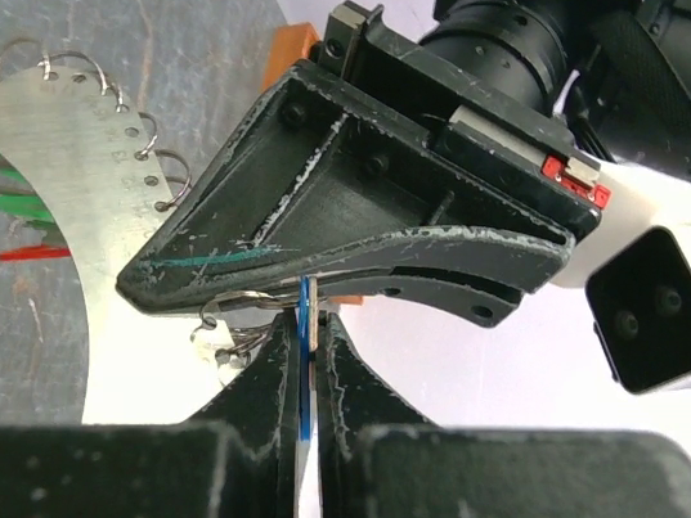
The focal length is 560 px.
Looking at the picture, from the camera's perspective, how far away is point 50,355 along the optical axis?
1.293 ft

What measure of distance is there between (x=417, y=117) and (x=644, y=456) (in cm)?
14.8

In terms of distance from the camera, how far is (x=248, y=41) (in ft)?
2.101

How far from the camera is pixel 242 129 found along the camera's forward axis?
0.161 meters

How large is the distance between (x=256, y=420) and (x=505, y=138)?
0.115 metres

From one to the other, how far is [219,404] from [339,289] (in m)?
0.088

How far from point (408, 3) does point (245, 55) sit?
0.261 meters

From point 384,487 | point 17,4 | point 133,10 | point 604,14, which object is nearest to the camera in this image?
point 384,487

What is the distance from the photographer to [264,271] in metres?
0.150

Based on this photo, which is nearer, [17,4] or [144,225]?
[144,225]

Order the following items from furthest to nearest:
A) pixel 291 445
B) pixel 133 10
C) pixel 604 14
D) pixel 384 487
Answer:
pixel 133 10 > pixel 604 14 > pixel 291 445 > pixel 384 487

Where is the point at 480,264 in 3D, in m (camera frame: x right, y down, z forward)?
(0.039, 0.002, 0.163)

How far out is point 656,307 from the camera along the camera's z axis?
168 mm

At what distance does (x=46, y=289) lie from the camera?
0.390 meters

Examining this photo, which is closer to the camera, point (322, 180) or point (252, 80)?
point (322, 180)

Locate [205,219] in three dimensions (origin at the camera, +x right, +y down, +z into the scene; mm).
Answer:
(-40, -11, 156)

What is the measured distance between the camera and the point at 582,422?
30.63 inches

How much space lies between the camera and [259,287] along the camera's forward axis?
152 millimetres

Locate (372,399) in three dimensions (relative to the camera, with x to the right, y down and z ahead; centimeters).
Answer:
(0.4, 2.2, 8.9)

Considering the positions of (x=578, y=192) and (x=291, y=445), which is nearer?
(x=291, y=445)

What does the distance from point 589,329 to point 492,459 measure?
87.5 centimetres

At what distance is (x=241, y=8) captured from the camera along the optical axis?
62.3cm

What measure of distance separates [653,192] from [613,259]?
0.025 m
